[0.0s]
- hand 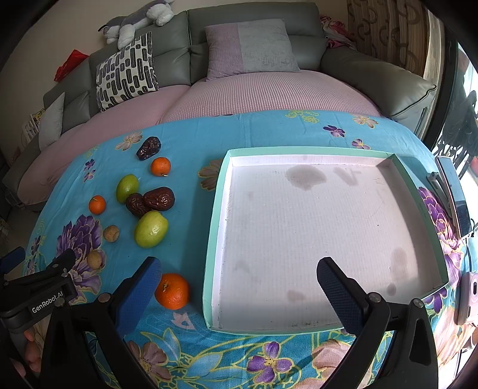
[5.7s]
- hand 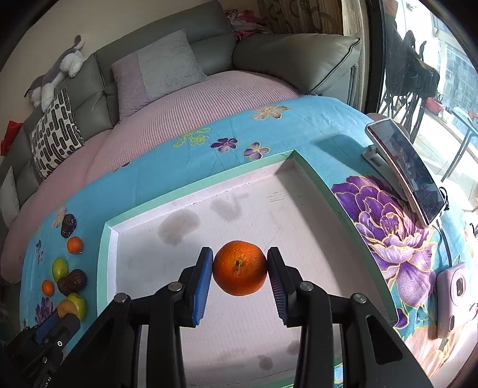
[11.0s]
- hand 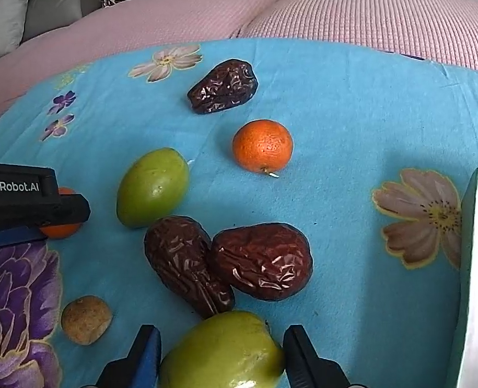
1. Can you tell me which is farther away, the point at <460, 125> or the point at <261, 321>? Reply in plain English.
the point at <460, 125>
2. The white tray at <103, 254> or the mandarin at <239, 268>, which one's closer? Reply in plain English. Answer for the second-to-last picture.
the mandarin
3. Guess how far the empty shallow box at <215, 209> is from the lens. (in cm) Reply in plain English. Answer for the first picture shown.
Close to 20.0 cm.
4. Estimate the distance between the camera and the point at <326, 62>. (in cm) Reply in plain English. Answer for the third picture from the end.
64.2 cm or so.
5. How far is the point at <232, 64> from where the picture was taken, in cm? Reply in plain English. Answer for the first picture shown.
59.9 cm.
